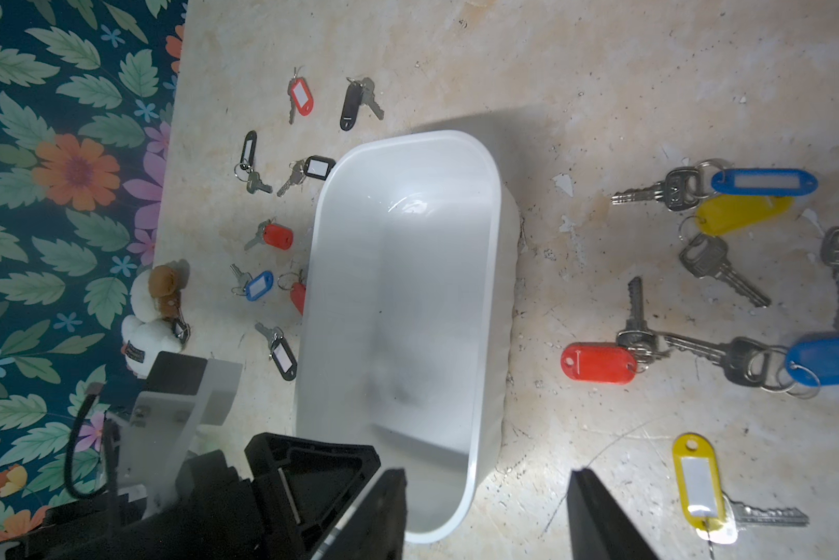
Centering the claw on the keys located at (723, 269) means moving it fifteen centimetres to the right and one centimetre up.
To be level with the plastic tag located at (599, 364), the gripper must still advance twelve centimetres.
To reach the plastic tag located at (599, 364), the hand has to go right.
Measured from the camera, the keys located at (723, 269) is twenty-one centimetres away.
